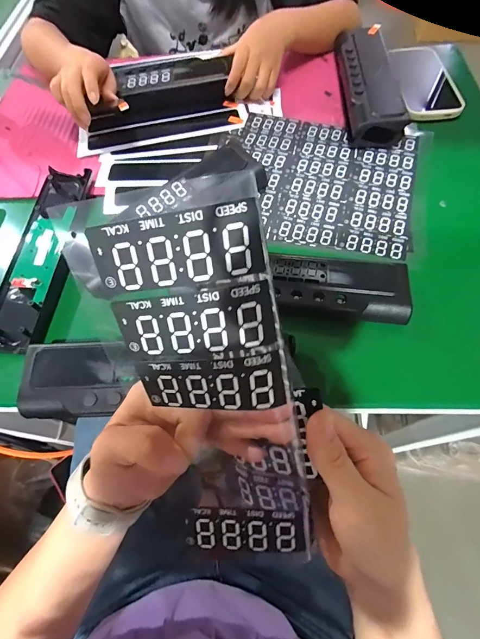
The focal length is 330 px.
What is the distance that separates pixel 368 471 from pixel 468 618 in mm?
1329

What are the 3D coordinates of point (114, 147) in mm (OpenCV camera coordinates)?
(-180, -246, 475)

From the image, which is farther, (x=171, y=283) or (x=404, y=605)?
(x=404, y=605)

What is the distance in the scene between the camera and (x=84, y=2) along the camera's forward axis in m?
0.578

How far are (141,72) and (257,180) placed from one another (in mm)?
271

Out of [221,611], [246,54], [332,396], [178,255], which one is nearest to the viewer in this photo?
[178,255]

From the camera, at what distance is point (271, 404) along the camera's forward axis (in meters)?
0.165

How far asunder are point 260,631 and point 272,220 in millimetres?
450

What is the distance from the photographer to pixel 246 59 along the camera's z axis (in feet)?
1.501

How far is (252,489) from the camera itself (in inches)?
9.15

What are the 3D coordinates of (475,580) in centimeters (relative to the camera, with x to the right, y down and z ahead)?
(72.2, 80.1, 101.9)

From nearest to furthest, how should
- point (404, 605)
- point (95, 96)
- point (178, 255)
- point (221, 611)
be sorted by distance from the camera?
point (178, 255) → point (404, 605) → point (221, 611) → point (95, 96)

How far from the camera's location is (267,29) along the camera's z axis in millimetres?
460

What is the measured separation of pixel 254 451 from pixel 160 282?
0.394ft

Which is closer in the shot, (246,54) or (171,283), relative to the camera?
(171,283)

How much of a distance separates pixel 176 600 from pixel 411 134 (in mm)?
640

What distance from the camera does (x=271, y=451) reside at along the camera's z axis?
211mm

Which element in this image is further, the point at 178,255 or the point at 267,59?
the point at 267,59

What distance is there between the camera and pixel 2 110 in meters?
0.539

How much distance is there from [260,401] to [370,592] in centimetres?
13.8

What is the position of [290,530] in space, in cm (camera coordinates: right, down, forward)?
(3.0, 12.5, 19.7)

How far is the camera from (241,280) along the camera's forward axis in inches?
5.70

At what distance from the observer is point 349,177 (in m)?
0.426
